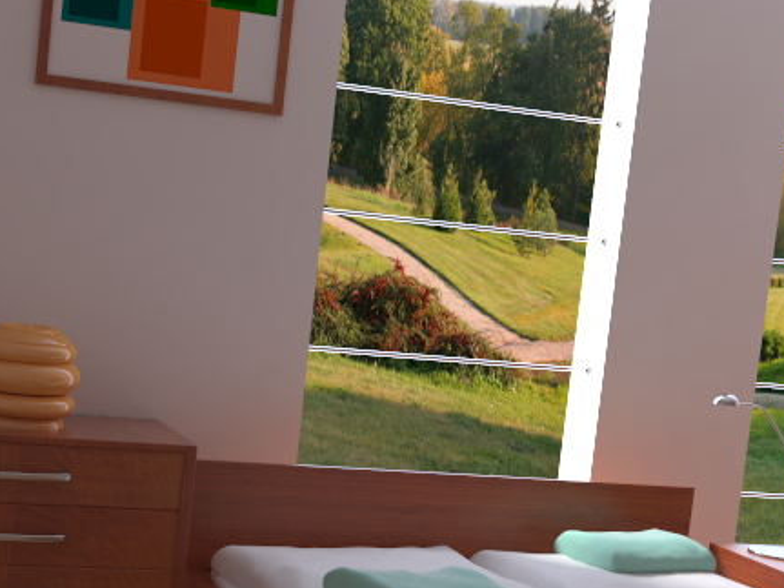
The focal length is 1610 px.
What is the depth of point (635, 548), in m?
4.094
